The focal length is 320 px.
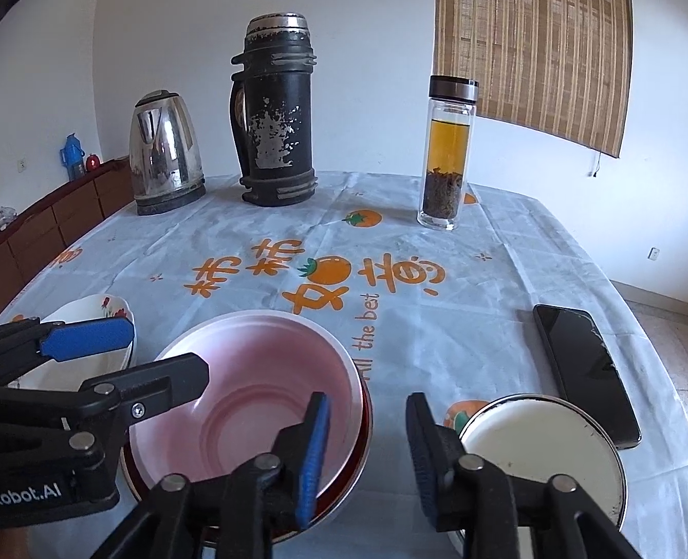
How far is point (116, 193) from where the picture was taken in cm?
185.6

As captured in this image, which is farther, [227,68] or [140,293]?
[227,68]

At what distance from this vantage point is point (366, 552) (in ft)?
0.379

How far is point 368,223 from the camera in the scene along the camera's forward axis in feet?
1.442

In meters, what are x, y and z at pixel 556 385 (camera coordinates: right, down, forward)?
(0.169, 0.080, 0.200)

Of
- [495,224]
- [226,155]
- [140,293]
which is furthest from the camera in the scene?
[226,155]

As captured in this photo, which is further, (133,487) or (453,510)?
(133,487)

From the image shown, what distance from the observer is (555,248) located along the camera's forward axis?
1.299 feet

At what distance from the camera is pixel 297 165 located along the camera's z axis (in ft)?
1.589

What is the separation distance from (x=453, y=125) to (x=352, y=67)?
4.584 feet

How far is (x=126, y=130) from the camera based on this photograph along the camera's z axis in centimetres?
180.2

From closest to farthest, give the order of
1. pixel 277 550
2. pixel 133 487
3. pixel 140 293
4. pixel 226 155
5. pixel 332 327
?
1. pixel 133 487
2. pixel 277 550
3. pixel 332 327
4. pixel 140 293
5. pixel 226 155

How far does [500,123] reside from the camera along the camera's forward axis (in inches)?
55.21

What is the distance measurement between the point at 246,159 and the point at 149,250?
0.746 feet

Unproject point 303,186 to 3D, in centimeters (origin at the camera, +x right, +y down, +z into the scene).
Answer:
(-6.7, -15.5, 50.5)

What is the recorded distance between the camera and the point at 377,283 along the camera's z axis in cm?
31.3

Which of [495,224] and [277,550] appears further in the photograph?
[495,224]

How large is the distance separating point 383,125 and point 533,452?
1.693 m

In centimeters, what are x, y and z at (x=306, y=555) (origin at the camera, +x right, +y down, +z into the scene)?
(-2.2, 13.9, 11.4)

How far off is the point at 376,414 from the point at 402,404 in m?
0.019

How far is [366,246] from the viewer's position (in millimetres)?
380

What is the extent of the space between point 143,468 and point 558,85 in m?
1.998

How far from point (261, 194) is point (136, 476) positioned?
46.1cm
